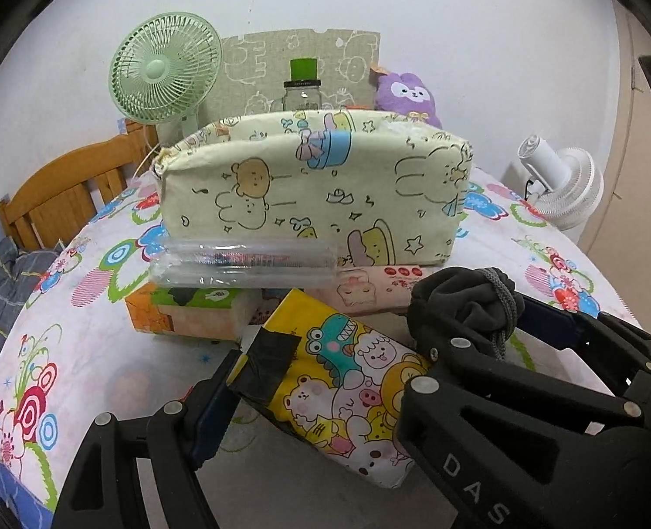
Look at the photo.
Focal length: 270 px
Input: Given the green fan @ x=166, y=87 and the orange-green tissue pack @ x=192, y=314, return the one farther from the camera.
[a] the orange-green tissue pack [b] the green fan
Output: [b] the green fan
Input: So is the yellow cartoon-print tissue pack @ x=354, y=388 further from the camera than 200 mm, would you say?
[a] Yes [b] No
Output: [b] No
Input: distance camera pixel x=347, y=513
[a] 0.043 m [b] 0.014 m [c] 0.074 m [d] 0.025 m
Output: [c] 0.074 m
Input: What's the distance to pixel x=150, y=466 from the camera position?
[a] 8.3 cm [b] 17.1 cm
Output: [a] 8.3 cm
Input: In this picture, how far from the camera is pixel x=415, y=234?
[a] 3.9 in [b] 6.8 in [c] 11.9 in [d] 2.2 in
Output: [b] 6.8 in
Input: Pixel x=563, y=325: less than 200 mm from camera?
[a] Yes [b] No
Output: [a] Yes
